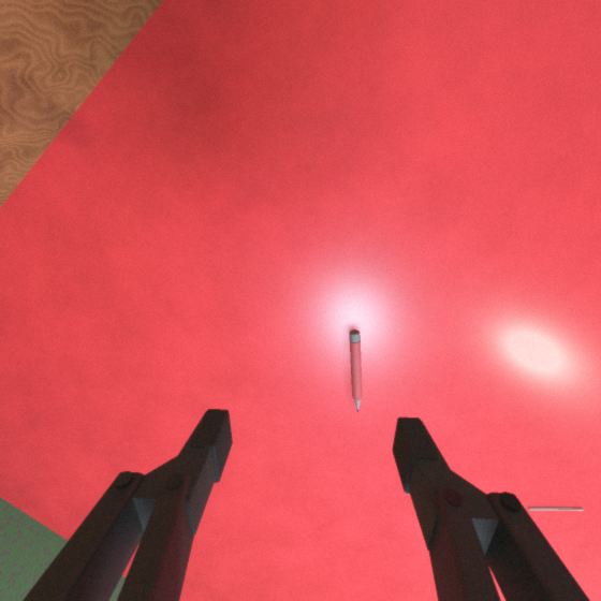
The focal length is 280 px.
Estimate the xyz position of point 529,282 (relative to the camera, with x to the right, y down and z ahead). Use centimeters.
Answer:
(20.8, -1.6, 25.0)

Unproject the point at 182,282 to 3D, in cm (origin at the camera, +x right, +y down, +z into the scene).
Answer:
(-11.4, -1.7, 26.7)

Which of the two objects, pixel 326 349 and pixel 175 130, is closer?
pixel 175 130

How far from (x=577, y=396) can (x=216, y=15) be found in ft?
1.549

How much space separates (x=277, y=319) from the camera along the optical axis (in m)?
0.276

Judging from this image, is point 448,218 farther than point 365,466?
No

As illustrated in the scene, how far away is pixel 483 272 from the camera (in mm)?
249

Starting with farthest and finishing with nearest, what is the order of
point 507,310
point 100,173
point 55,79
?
point 507,310, point 100,173, point 55,79

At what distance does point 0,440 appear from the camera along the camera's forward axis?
0.357m

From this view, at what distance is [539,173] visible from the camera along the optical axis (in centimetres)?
21.9

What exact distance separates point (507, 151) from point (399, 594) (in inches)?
24.21

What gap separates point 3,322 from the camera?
0.293 metres

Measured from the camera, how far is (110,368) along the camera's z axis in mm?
307

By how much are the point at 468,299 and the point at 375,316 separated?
0.284ft

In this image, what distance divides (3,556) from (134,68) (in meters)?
0.608

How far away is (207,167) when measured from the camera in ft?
0.754

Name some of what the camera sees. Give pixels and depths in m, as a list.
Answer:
- pen (355,366): 0.278 m

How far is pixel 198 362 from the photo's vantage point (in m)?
0.298
